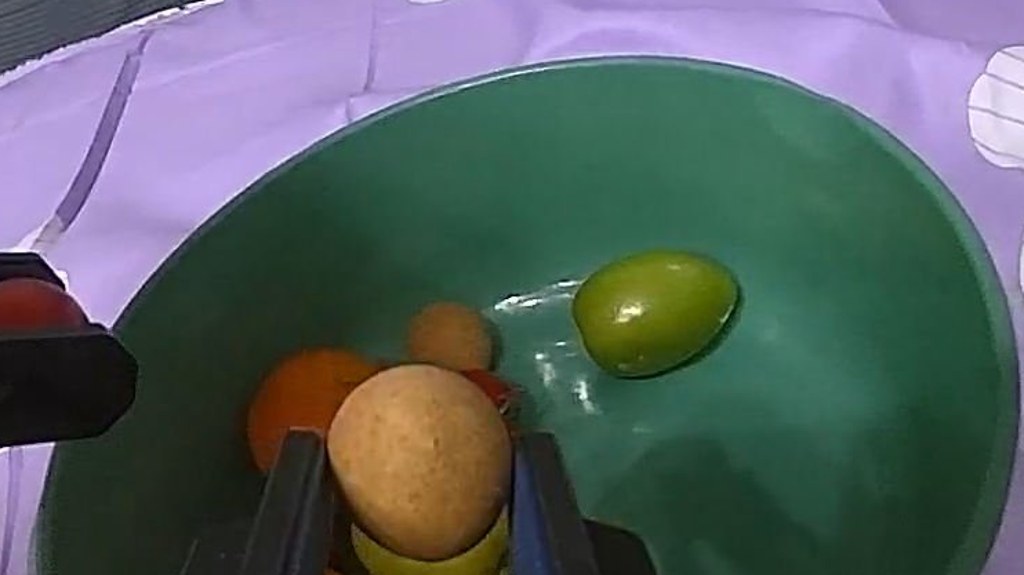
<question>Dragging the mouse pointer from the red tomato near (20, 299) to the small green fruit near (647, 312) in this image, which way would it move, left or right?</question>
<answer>Right</answer>
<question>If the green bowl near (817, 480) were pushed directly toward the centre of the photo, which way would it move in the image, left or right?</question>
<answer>Left</answer>
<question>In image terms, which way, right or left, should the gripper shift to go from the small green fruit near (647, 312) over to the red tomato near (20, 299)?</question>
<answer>Left</answer>
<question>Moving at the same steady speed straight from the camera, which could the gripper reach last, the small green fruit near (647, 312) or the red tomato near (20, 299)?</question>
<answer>The small green fruit</answer>
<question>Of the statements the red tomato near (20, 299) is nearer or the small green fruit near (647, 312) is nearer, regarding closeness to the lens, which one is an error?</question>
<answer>The small green fruit is nearer</answer>
